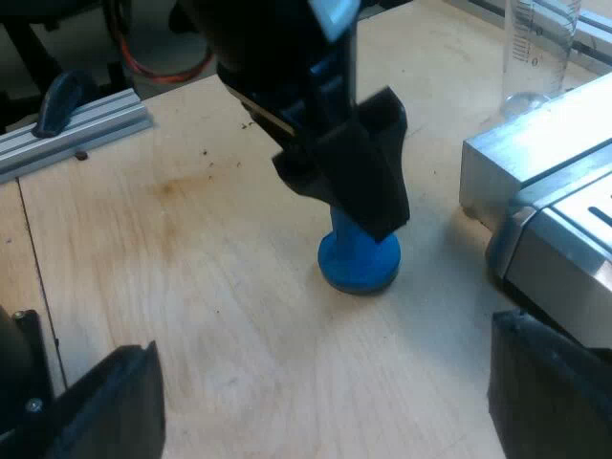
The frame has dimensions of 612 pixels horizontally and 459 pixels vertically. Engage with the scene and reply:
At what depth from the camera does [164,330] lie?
347 mm

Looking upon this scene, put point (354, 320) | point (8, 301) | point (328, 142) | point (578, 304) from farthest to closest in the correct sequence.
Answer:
point (8, 301) > point (354, 320) > point (578, 304) > point (328, 142)

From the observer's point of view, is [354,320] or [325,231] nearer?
[354,320]

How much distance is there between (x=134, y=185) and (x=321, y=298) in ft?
0.64

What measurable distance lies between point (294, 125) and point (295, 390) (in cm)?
15.1

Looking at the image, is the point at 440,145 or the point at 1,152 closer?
the point at 440,145

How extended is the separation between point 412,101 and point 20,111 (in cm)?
152.7

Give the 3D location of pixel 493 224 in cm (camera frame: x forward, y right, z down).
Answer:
(36.2, 11.1, -1.0)

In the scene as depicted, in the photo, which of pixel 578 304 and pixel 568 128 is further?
pixel 568 128

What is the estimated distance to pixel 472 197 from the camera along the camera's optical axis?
0.37 metres

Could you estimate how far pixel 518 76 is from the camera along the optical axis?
0.42 metres

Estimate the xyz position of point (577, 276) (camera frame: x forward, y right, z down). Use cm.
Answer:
(27.5, 12.3, 1.7)

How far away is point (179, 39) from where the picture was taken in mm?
2133

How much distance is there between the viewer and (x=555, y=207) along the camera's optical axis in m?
0.30

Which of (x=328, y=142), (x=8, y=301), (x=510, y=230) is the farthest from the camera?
(x=8, y=301)

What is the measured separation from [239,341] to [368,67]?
0.31 meters

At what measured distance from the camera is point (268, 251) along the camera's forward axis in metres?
0.38

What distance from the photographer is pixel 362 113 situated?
23.7 centimetres

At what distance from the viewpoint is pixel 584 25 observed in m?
0.48

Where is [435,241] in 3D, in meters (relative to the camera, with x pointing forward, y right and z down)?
(0.369, 0.076, 0.001)

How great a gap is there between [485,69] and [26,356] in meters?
0.41

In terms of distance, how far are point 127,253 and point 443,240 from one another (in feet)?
0.69

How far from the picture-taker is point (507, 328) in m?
0.10
